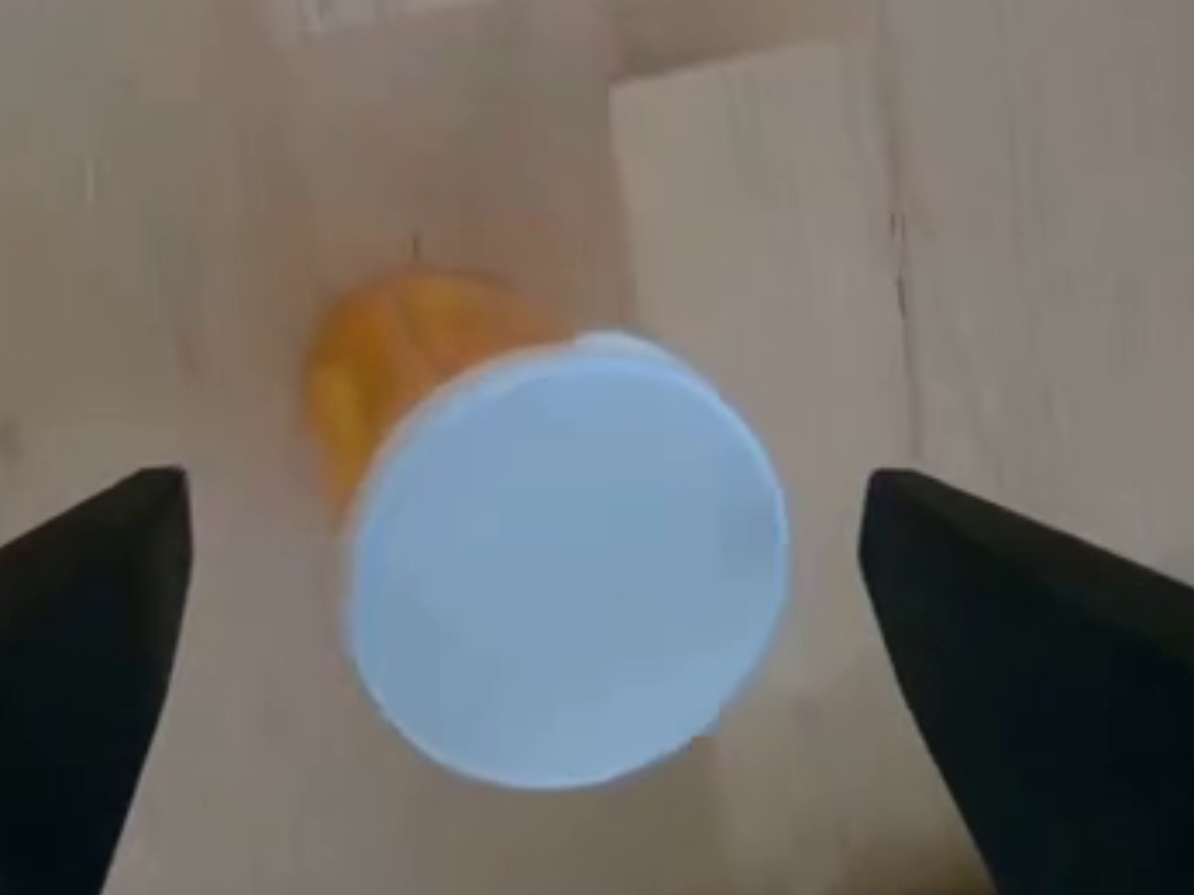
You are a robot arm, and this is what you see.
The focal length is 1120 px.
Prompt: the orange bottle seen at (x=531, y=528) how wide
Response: approximately 41 millimeters

